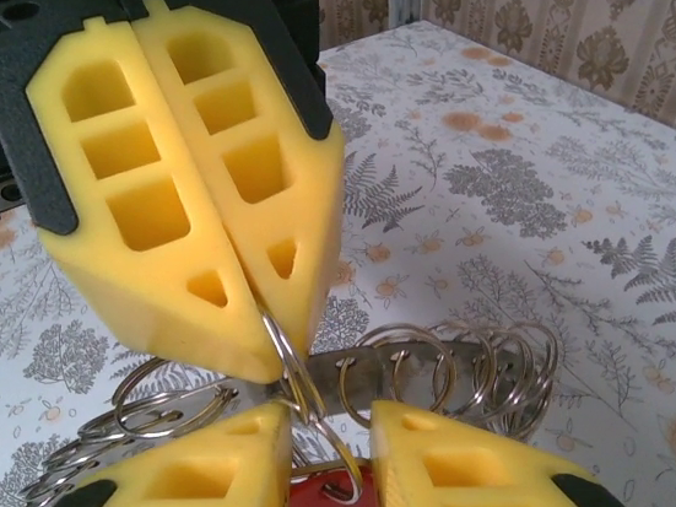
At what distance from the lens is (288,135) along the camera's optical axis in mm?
81

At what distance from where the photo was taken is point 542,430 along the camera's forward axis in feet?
0.92

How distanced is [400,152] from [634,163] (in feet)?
0.72

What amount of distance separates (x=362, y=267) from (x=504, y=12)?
48.5 cm

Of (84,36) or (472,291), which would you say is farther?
(472,291)

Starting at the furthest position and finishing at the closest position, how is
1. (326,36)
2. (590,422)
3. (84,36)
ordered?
(326,36) → (590,422) → (84,36)

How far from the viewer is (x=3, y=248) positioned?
0.43 metres

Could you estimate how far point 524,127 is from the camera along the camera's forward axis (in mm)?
509

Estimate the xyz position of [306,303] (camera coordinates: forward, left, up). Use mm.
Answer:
(75, 5, -8)

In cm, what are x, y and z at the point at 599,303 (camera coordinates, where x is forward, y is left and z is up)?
(34.2, -18.4, -3.5)

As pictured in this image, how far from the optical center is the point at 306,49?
134 millimetres

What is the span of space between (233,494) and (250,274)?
3.0 cm

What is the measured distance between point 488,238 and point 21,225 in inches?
17.30

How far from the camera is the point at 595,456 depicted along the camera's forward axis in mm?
269

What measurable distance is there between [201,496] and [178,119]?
6.0 cm

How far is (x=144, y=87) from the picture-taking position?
0.08m

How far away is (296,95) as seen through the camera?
0.08m

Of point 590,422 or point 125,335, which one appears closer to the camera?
point 125,335

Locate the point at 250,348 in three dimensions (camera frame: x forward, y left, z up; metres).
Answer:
(0.070, 0.013, -0.014)

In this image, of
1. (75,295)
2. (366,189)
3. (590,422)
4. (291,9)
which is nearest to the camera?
(291,9)

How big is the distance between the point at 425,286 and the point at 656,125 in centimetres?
32.8

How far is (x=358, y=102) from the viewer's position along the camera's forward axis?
57.7 cm

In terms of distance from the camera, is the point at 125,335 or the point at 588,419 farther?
the point at 588,419
